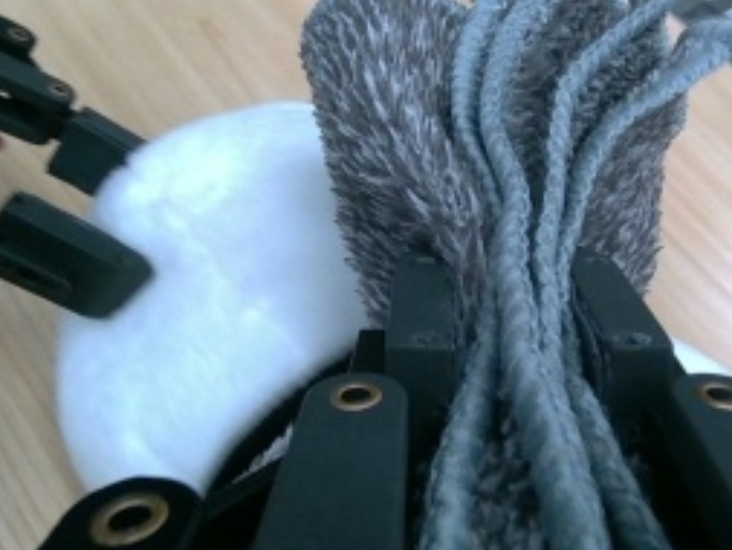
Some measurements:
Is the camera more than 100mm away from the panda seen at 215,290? yes
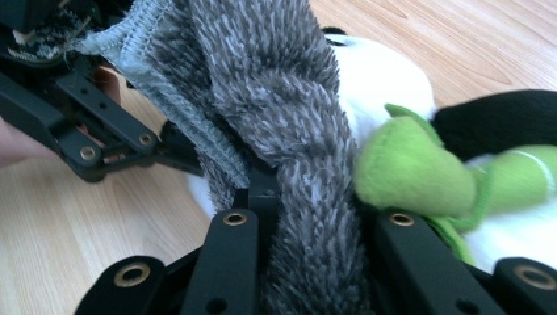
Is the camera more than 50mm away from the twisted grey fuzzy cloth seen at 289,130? yes
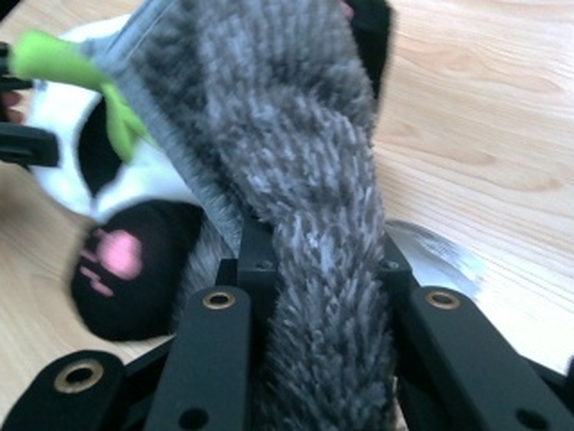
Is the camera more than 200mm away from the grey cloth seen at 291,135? no
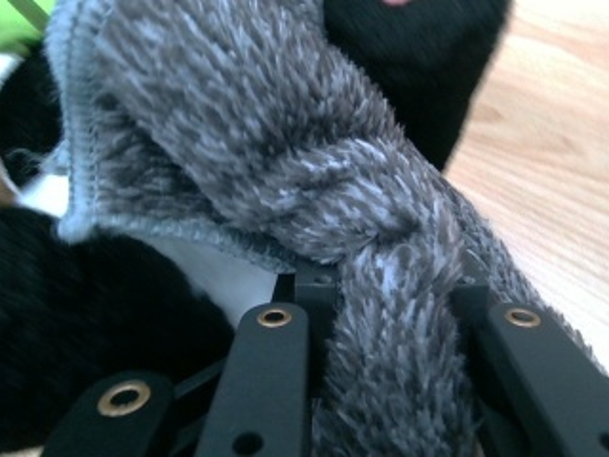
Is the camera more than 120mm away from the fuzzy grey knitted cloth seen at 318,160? no
